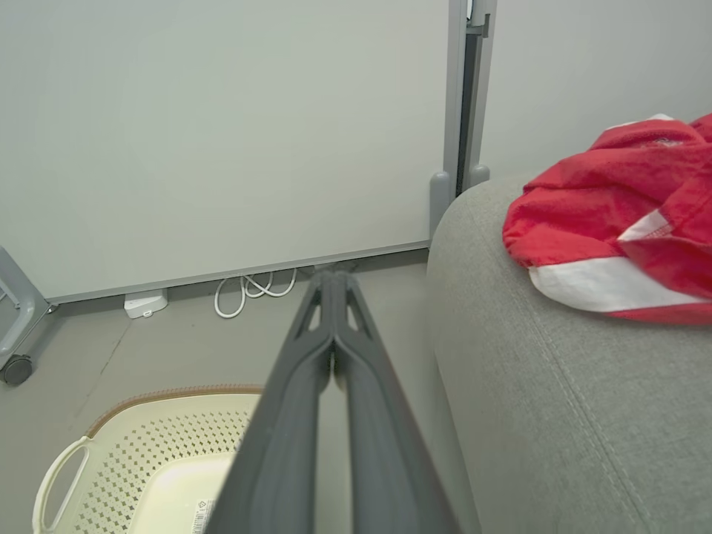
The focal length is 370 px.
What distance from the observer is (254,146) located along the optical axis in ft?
2.098

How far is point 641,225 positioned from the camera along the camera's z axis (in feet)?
0.788

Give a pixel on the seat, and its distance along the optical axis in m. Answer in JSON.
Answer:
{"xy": [575, 401], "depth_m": 0.231}

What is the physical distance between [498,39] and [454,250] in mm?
401

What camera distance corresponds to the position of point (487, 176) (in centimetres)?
72.9

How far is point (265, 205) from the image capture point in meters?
0.715

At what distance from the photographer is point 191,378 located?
67.4 centimetres

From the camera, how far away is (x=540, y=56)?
0.604 m

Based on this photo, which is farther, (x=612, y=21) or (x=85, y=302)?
(x=85, y=302)

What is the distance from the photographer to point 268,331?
29.77 inches

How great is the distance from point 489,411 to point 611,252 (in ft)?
0.511

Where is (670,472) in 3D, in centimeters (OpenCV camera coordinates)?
(16.0, 10.5, 18.4)

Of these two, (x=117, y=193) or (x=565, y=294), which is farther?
(x=117, y=193)

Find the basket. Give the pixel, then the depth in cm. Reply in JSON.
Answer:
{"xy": [159, 452], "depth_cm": 51.5}

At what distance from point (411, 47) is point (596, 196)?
1.414 feet

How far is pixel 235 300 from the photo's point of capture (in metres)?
0.841

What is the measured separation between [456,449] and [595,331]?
0.359 metres

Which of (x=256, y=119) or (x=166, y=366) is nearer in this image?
(x=256, y=119)

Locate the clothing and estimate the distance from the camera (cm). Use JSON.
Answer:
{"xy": [672, 215], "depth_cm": 22.1}

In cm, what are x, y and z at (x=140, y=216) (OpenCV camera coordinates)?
(-43.1, -10.1, 69.6)
